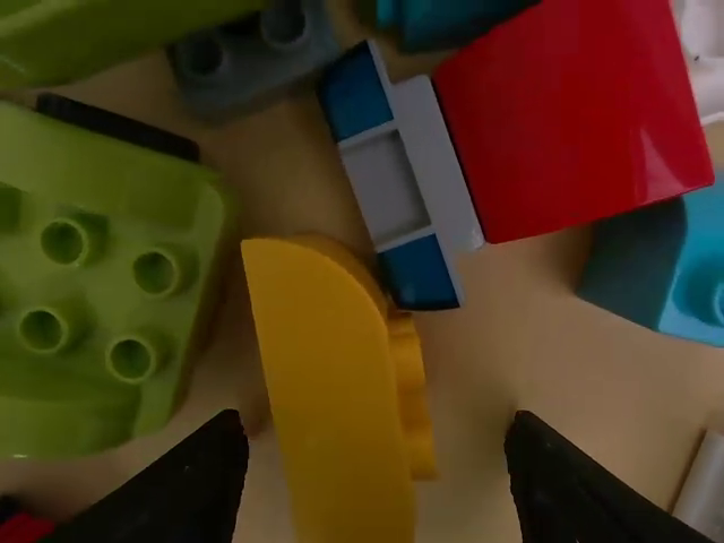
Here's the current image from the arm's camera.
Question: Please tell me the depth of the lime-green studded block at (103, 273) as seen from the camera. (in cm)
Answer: The lime-green studded block at (103, 273) sits about 7.7 cm away.

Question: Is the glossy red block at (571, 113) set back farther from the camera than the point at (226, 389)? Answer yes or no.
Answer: no

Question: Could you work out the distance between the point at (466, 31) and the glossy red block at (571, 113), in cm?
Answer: That's roughly 3.0 cm.

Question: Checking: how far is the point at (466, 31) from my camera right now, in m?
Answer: 0.081 m from the camera.

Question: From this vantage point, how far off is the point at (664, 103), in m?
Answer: Roughly 0.061 m.

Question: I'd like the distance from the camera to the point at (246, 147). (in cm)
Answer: Maybe 9.3 cm.

